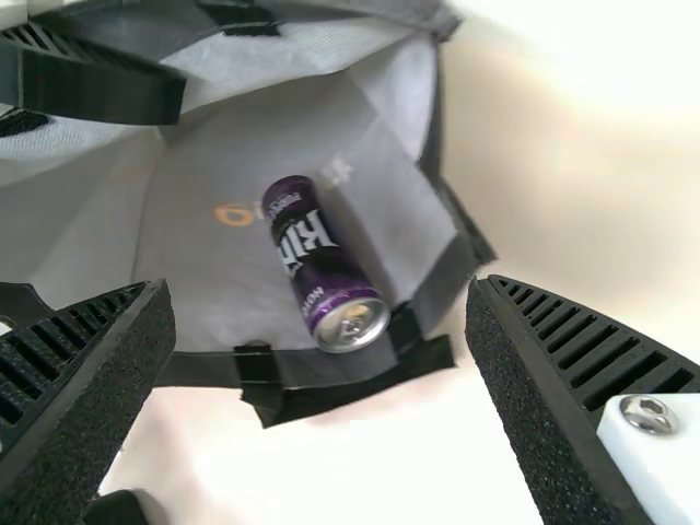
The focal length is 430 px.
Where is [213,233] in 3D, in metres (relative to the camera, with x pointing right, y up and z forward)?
(-0.122, 0.025, 0.383)

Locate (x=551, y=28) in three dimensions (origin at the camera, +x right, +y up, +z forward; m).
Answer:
(0.193, 0.223, 0.408)

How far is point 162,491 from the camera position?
0.37 metres

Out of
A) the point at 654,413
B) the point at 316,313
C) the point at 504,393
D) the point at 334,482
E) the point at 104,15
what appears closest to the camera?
the point at 654,413

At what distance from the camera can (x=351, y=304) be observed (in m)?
0.28

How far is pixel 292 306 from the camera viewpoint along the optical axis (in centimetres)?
32.9

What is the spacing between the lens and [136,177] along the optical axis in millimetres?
384

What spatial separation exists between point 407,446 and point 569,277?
7.33 inches

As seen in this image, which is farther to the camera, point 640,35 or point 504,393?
point 640,35

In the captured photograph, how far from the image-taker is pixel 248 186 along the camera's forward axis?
428 mm

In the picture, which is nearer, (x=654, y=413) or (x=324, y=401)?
(x=654, y=413)

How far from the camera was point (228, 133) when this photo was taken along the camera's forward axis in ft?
1.52

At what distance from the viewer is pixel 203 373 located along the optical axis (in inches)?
10.41

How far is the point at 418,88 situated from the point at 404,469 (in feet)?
0.88

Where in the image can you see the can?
(317,263)

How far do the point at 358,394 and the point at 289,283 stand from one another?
105 millimetres

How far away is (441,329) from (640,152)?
0.23 m

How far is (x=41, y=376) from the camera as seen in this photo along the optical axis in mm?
75
